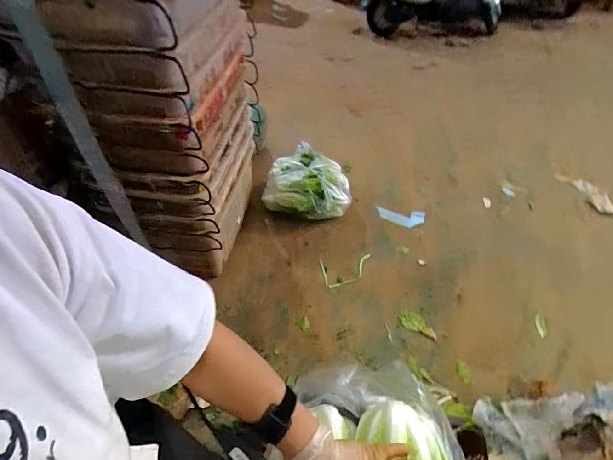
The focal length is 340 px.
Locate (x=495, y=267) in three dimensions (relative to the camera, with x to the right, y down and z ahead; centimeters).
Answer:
(89.1, 17.5, 157.7)

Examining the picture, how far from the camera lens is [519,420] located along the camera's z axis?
3.642ft

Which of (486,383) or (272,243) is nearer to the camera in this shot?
(486,383)

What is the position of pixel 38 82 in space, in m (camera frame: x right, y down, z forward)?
(-0.636, -0.350, 0.796)

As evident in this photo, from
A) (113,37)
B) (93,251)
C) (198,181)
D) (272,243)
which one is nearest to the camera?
(93,251)

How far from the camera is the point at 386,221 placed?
67.46 inches

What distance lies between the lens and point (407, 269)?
5.304 feet

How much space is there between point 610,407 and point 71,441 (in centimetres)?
128.5

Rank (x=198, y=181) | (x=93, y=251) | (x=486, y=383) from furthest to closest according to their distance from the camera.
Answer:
1. (x=486, y=383)
2. (x=198, y=181)
3. (x=93, y=251)

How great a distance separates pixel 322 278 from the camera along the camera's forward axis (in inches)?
59.51

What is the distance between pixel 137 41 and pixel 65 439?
28.83 inches

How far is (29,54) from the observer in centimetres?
75.3

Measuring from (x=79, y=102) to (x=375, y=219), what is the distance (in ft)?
4.28

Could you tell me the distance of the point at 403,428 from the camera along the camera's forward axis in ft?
1.54

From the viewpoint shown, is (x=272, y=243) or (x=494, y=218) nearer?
(x=272, y=243)

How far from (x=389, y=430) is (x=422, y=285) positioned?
1173 mm

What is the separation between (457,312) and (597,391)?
531mm

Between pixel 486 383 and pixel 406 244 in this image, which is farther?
pixel 406 244

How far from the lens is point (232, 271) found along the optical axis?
1.73 metres

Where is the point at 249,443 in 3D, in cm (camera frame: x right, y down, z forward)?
(-6.7, 24.9, 39.1)

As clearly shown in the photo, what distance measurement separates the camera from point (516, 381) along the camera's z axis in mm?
1268

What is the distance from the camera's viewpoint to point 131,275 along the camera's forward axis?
263 mm

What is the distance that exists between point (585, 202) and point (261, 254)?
199.1 cm
